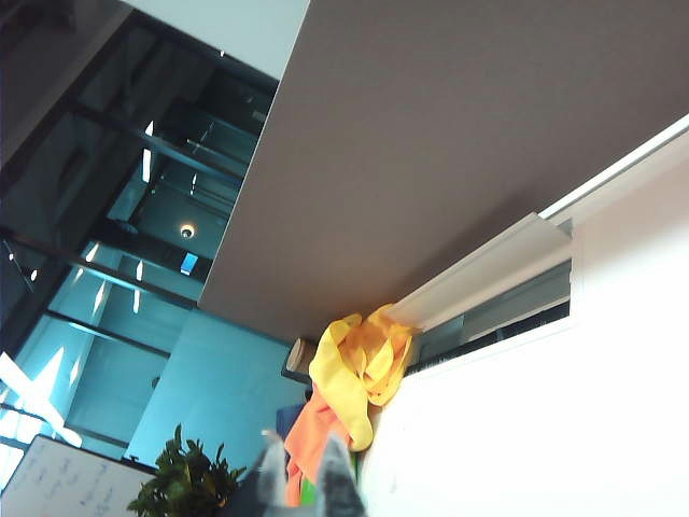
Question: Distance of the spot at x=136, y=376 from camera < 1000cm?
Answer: Yes

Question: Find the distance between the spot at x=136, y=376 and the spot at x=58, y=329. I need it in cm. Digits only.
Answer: 88

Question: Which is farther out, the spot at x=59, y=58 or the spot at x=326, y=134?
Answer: spot at x=59, y=58

